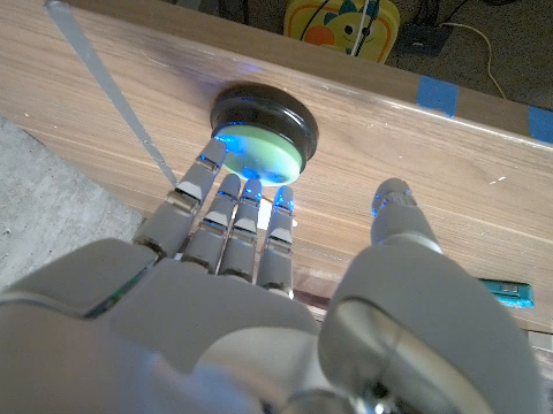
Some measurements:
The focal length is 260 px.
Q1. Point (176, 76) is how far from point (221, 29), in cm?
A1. About 4.8 centimetres.

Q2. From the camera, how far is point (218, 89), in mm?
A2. About 183 millimetres.

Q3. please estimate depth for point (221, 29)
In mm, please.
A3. About 155 millimetres.

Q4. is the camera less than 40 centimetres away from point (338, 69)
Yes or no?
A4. Yes.

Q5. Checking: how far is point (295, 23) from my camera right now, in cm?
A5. About 95.0 centimetres.

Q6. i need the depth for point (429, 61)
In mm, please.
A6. About 1126 millimetres.

